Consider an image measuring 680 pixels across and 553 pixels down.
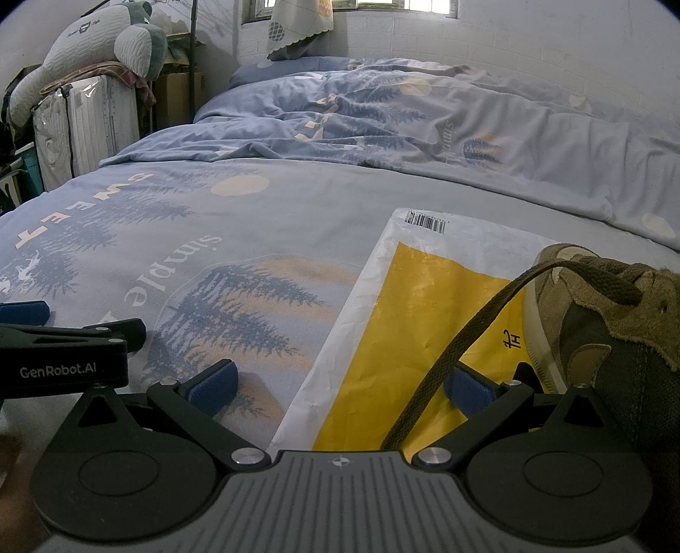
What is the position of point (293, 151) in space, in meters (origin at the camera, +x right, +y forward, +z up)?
(-0.082, 0.527, 0.243)

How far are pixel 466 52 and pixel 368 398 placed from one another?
1281 millimetres

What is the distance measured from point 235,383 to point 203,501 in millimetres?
99

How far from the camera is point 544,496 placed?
0.039m

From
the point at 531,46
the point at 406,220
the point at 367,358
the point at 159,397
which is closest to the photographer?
the point at 159,397

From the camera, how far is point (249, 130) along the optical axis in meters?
0.673

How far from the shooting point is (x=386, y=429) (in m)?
0.125

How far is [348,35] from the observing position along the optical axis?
3.210 feet

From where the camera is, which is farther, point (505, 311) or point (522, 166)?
point (522, 166)

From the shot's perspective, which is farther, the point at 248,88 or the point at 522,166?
the point at 248,88

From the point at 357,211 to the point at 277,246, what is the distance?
10.7cm

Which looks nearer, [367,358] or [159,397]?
[159,397]

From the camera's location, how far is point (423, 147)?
0.566 m

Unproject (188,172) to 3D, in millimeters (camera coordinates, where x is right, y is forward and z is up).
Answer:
(-253, 462, 191)

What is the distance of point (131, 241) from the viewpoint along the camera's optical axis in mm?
261

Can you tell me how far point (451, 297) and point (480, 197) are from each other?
0.283 metres

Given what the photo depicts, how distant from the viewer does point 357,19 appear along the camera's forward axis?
933 millimetres

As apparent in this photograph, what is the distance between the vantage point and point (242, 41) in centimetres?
107.9

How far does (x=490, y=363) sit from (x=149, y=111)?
56.44 inches

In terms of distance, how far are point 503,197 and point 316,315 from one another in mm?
383

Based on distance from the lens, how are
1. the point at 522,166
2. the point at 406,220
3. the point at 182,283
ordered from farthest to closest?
1. the point at 522,166
2. the point at 406,220
3. the point at 182,283

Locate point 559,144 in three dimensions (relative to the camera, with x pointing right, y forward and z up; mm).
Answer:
(509, 552, 333)

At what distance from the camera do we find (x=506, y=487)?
43mm
